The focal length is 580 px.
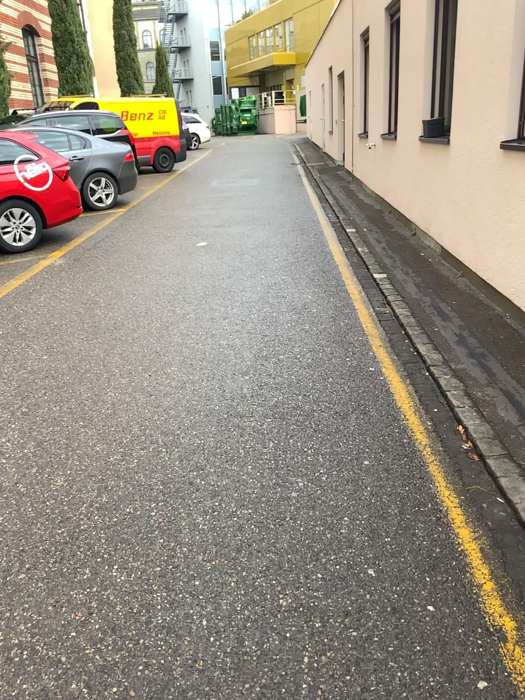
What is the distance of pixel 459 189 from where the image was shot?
4.88 meters

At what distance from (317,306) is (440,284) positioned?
114 centimetres

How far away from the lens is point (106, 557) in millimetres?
2148

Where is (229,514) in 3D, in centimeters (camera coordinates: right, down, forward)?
(-13, 70, 238)

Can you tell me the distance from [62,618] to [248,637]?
2.02 feet

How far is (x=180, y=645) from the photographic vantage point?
179 centimetres

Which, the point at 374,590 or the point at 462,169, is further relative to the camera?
the point at 462,169

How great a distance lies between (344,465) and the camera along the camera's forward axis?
2695mm

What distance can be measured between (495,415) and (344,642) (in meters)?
1.58

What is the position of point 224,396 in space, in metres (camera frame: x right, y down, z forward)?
(-0.21, 0.31, 3.36)

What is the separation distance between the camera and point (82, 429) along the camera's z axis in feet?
9.95

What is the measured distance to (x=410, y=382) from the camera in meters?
3.47

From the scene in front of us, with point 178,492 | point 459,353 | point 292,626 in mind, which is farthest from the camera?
point 459,353

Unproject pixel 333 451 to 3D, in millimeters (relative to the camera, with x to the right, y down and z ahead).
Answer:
(349, 526, 2809)

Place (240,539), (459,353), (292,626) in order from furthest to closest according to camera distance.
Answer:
(459,353) → (240,539) → (292,626)

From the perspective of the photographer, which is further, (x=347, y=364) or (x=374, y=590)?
(x=347, y=364)

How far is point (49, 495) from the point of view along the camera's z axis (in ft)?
8.27

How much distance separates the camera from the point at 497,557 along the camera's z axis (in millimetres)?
2105

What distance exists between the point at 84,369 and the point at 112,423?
31.9 inches

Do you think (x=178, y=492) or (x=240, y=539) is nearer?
(x=240, y=539)

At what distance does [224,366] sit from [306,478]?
51.4 inches

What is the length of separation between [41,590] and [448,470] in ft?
5.71

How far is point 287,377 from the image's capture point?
141 inches
